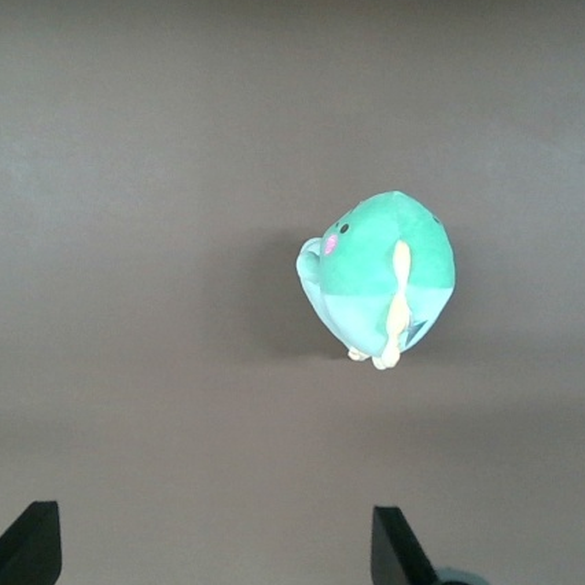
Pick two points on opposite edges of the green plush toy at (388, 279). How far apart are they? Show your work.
Real size ≈ 10.6 cm
Edge pixels: (342, 218), (427, 332)
Apparent size = √((427 - 342)² + (332 - 218)²) = 142 px
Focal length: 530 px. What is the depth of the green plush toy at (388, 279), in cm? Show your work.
Depth = focal length × real size / apparent size = 530 × 10.6 / 142 = 39.6 cm
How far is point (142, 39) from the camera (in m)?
0.526
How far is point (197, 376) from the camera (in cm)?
57.8
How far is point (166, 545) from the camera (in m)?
0.610
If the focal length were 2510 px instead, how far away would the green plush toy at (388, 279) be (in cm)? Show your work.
Depth = focal length × real size / apparent size = 2510 × 10.6 / 142 = 187.4 cm
